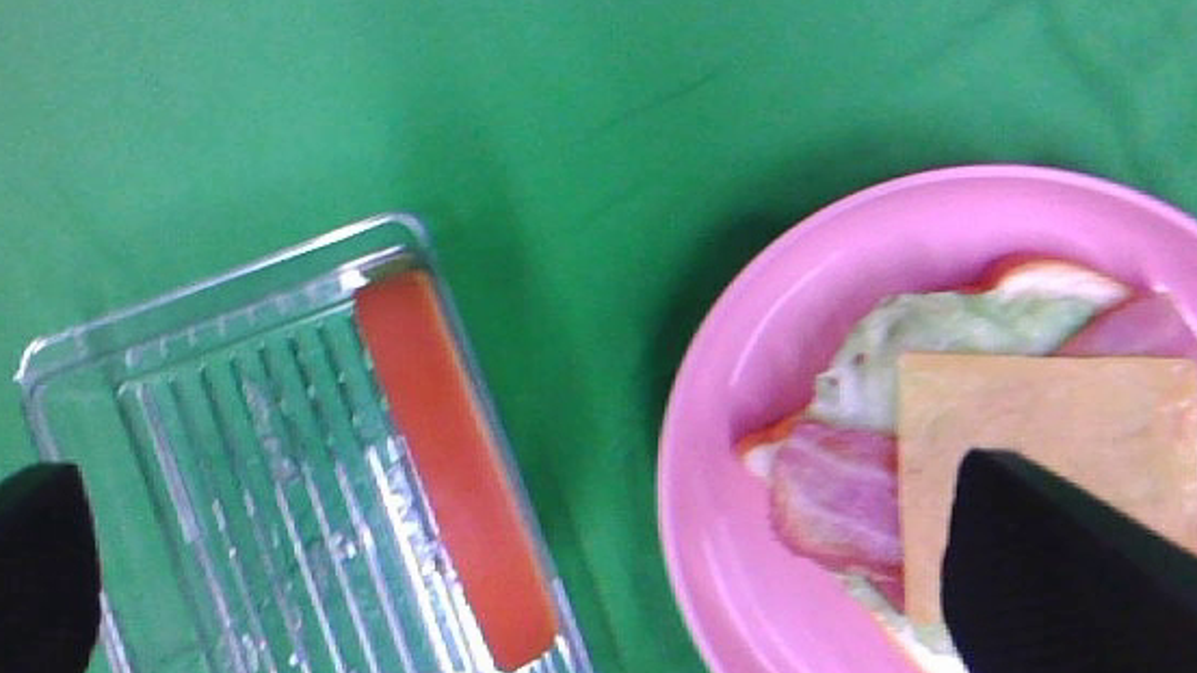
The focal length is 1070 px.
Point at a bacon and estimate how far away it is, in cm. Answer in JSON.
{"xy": [834, 483], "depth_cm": 32.8}
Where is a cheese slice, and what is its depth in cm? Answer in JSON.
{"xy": [1113, 423], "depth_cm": 32.4}
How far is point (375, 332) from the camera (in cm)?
24.5
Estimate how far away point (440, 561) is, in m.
0.36
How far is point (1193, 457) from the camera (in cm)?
32.2
